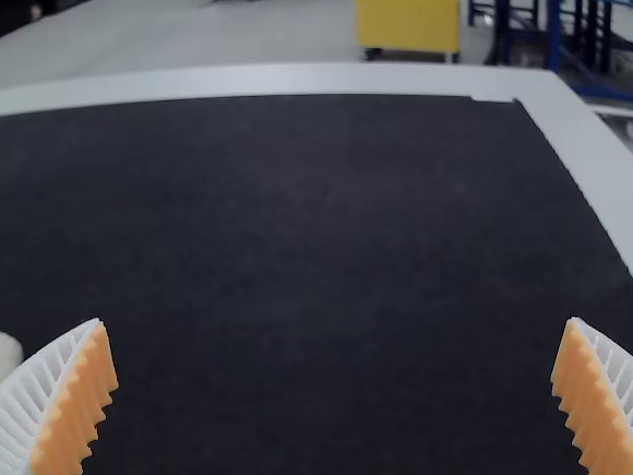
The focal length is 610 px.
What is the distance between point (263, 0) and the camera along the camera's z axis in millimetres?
5952

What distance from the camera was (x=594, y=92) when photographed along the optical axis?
9.599 ft

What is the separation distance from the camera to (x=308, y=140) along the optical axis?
713 mm

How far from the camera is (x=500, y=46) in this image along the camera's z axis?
373.5cm

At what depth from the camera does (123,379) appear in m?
0.37

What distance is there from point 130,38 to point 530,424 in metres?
5.06

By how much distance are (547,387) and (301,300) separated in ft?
0.62

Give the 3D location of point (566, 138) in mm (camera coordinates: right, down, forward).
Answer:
(332, -133, 729)

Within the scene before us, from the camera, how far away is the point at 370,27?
361.5 centimetres

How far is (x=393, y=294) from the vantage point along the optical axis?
0.44 m

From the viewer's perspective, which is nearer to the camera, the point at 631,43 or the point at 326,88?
the point at 326,88

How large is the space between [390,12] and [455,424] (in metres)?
3.57

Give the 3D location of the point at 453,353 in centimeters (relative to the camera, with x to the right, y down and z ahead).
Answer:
(9.0, 7.6, 38.4)

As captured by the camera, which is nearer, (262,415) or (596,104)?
(262,415)

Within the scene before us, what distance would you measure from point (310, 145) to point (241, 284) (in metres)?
0.28

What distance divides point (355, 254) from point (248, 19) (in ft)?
16.43

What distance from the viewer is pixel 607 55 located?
3679 mm

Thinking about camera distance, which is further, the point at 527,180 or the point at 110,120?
the point at 110,120

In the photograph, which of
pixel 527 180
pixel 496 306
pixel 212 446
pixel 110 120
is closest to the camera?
pixel 212 446

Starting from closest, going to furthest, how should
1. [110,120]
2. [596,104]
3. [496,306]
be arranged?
[496,306] → [110,120] → [596,104]

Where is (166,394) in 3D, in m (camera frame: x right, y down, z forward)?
(-0.095, 0.099, 0.359)

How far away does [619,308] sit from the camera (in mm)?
410
